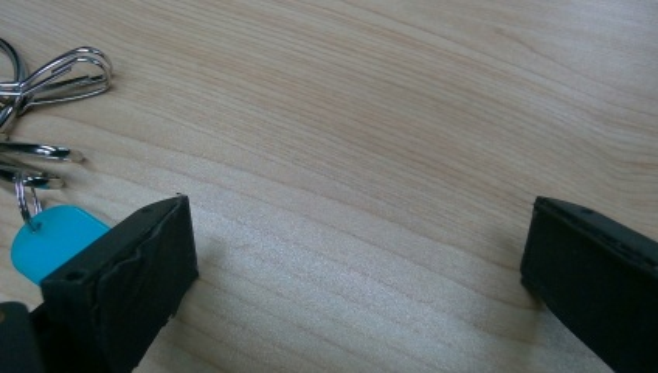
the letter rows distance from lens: not in frame
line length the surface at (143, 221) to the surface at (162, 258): 0.9 centimetres
